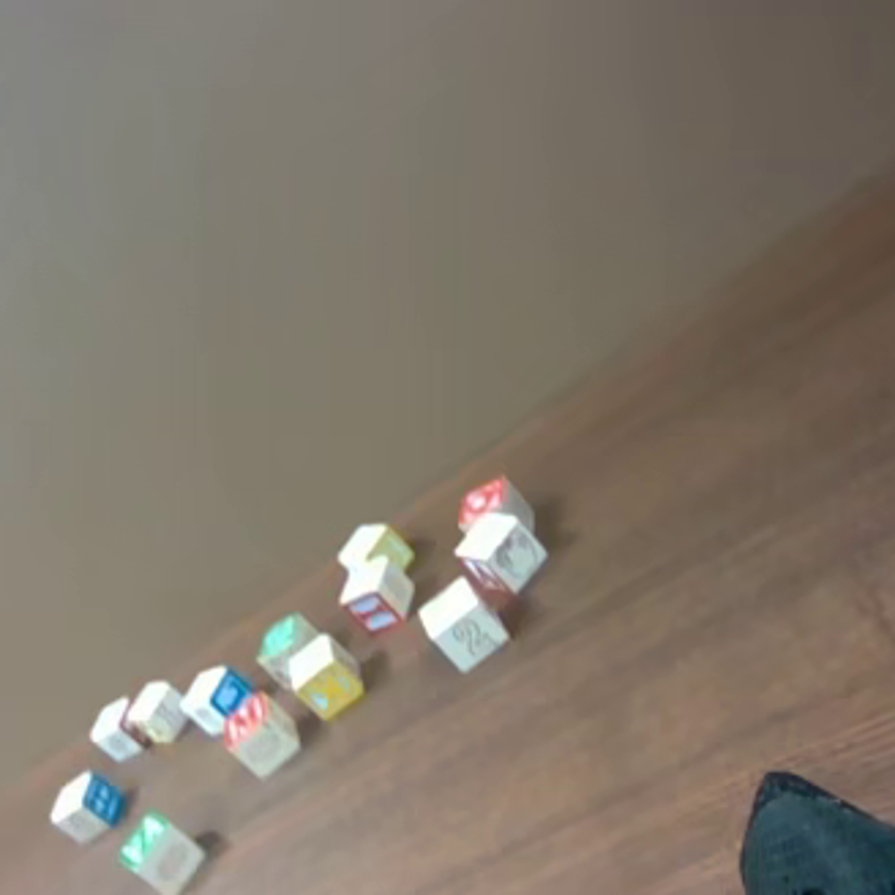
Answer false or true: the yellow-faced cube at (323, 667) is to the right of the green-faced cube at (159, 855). true
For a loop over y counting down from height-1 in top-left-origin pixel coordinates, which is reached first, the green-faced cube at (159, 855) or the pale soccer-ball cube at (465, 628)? the green-faced cube
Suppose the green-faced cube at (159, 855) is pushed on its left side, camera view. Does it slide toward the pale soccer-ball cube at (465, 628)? yes
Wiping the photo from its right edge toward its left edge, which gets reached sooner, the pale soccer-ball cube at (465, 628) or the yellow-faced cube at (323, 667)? the pale soccer-ball cube
